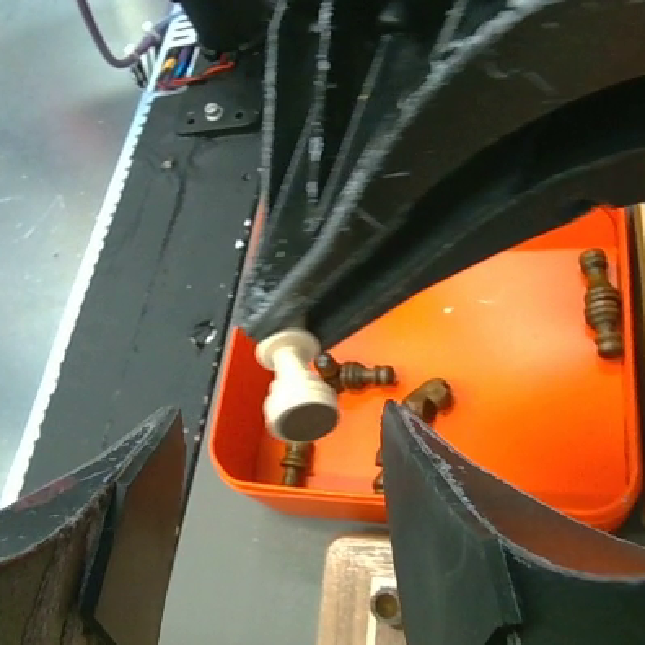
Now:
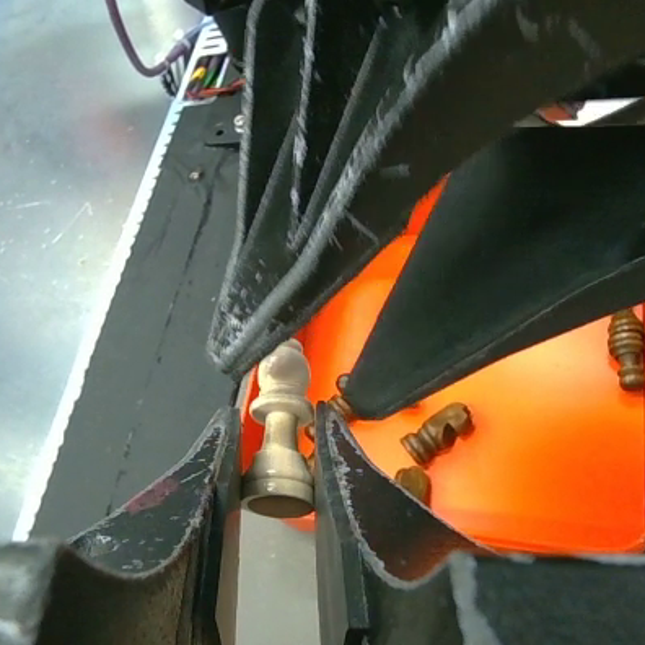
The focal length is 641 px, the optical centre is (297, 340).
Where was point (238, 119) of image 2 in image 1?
[210, 107]
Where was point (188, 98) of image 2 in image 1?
[158, 89]
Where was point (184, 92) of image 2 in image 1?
[155, 82]
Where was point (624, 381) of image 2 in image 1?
[602, 349]
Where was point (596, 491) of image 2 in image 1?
[578, 459]
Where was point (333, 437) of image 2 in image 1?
moved
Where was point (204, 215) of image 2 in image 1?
[177, 204]
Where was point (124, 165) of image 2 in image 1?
[96, 157]
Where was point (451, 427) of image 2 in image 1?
[432, 402]
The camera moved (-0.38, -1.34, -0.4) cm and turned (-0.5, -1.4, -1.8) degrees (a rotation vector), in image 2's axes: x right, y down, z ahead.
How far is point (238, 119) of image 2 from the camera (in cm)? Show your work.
In image 1: (210, 107)
Lens distortion: small
Without the rotation = (210, 107) rotated by (0.5, 1.4, 1.8) degrees = (233, 99)
Shift in y = 99 - 119 = -20 px
Pixels from centre = 99 - 340 = -241 px
Depth = (focal length · move down - pixels from centre · move ahead) / shift = (641 · (-1.34) - (-241) · (-0.4)) / (-20) = (-858.94 - 96.4) / (-20) = -955.34 / (-20) = 47.8 cm
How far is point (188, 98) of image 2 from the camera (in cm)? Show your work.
In image 1: (158, 89)
Lens distortion: small
Without the rotation = (158, 89) rotated by (0.5, 1.4, 1.8) degrees = (182, 80)
Shift in y = 80 - 98 = -18 px
Pixels from centre = 80 - 340 = -260 px
Depth = (focal length · move down - pixels from centre · move ahead) / shift = (641 · (-1.34) - (-260) · (-0.4)) / (-18) = (-858.94 - 104) / (-18) = -962.94 / (-18) = 53.5 cm
